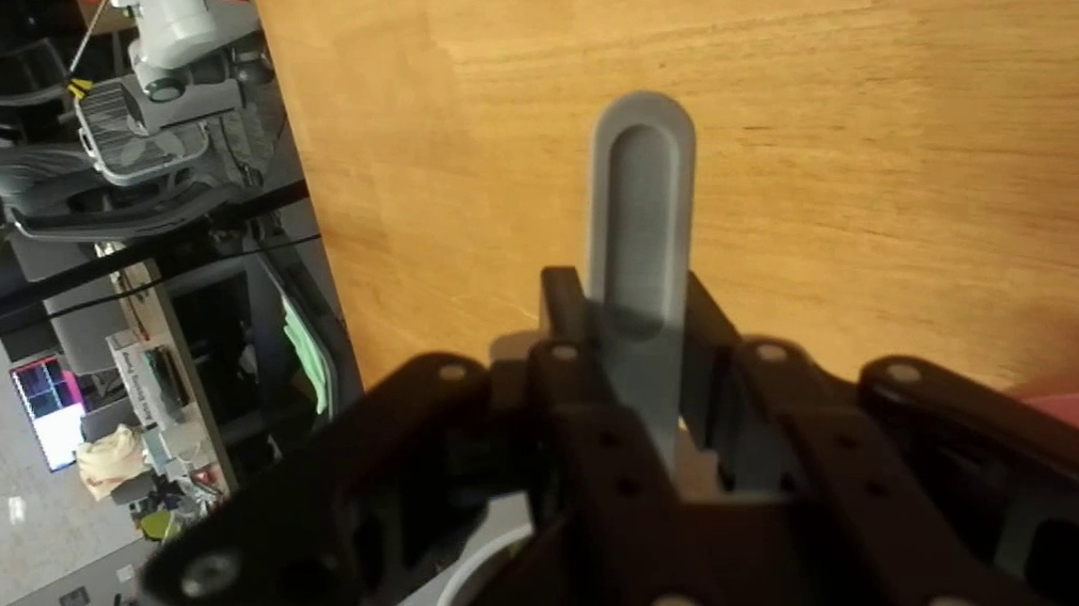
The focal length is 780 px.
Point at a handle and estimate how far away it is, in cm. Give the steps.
Position in the image: (645, 186)
Edges: (588, 277), (687, 280)
Size in pixels = √((687 - 588)² + (280 - 277)²) = 99 px
Actual size ≈ 1.9 cm
Depth = focal length · actual size / size in pixels = 780 · 1.9 / 99 = 15.0 cm
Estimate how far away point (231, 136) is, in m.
3.663
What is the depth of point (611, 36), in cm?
32.8
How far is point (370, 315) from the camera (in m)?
0.691
